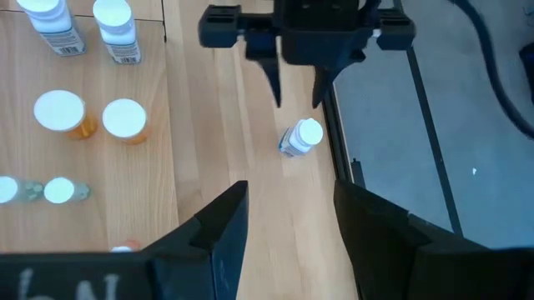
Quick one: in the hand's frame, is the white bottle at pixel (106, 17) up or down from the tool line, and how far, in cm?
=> The gripper should go 9.0 cm up.
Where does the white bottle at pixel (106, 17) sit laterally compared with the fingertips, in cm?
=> I'd say 18.9 cm left.
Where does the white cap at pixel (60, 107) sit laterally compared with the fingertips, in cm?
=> I'd say 23.0 cm left.
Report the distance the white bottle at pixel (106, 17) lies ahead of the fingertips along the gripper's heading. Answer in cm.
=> I'd say 23.6 cm.
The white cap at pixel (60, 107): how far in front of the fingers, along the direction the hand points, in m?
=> 0.188 m.
